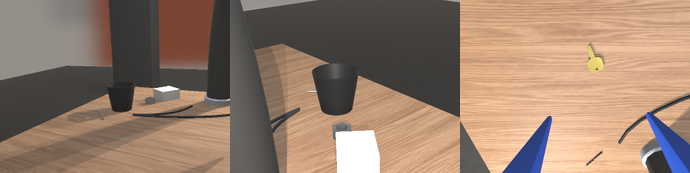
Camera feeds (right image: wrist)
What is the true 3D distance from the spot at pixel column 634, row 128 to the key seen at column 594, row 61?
0.174 m.
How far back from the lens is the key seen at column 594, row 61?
0.205 m.
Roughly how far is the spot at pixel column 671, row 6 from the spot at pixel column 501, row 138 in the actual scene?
0.401 m.
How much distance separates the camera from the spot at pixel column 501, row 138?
0.317 m.
